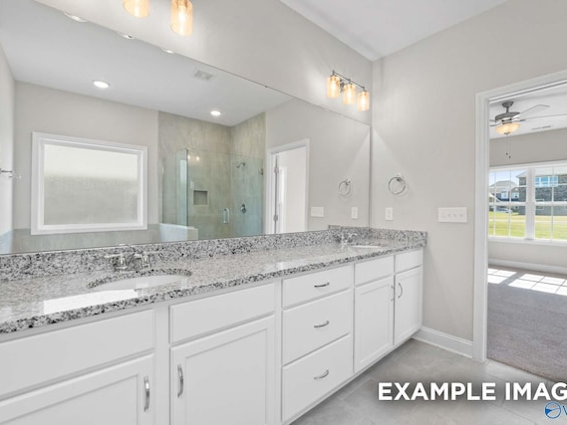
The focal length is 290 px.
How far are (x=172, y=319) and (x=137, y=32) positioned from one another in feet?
4.61

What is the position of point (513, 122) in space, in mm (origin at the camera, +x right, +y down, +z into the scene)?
(3306, -1288, 4124)

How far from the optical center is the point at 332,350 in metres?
1.64

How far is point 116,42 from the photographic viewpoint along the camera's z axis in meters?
1.45

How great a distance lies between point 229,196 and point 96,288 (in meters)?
0.94

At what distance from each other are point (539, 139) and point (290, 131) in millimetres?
5607

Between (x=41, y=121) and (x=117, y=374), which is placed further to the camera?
(x=41, y=121)

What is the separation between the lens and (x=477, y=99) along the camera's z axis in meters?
2.18

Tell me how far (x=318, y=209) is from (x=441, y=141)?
1.15 m

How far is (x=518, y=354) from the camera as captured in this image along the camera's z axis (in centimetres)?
220

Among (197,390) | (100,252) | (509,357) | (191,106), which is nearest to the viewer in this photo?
(197,390)

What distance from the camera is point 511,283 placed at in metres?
4.36

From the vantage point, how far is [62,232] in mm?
1338

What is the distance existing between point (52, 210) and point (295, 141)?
1593mm

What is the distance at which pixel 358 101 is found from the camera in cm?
272

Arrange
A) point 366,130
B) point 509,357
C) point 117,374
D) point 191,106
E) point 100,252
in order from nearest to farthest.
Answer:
point 117,374
point 100,252
point 191,106
point 509,357
point 366,130

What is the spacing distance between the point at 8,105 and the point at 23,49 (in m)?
0.25

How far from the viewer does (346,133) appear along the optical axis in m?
2.68

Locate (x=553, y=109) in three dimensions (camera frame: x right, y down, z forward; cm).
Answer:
(392, -149, 416)

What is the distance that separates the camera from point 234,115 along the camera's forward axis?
194 cm

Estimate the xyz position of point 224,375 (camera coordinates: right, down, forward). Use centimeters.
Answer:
(-23, 65, 118)

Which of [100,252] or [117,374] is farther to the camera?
[100,252]
